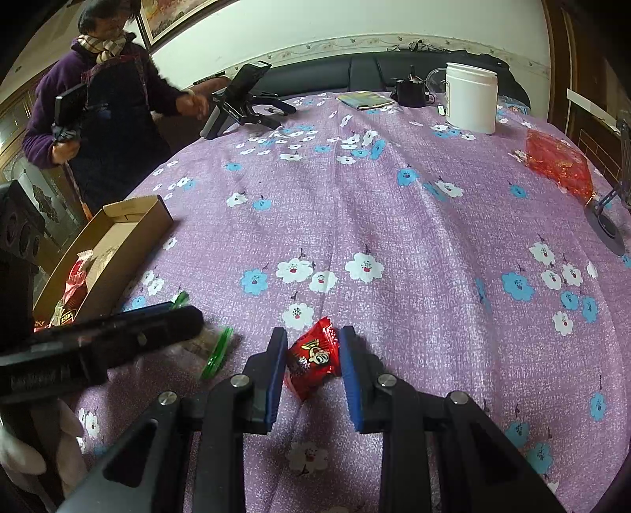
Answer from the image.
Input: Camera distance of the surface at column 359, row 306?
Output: 13.7 centimeters
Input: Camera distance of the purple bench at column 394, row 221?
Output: 17.3 centimeters
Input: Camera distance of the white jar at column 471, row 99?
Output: 21.5 centimeters
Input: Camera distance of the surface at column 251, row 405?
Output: 6.9 centimeters
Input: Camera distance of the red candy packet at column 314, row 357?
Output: 11.3 centimeters
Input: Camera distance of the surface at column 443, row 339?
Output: 11.0 centimeters
